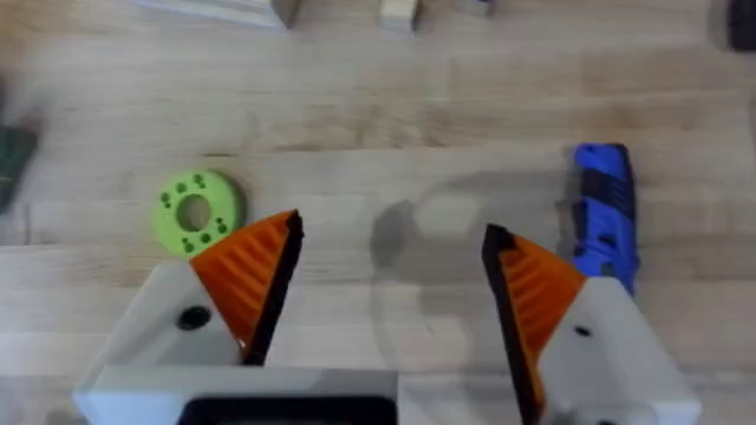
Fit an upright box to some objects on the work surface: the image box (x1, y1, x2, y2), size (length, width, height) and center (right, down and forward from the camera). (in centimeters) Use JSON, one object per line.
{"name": "blue screwdriver handle", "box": [572, 143, 639, 296], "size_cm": [12.6, 4.9, 4.1], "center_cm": [19.9, 0.3, 38.5]}
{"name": "green ring", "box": [152, 170, 242, 257], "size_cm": [9.0, 7.7, 2.1], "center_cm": [-18.0, -0.2, 43.8]}

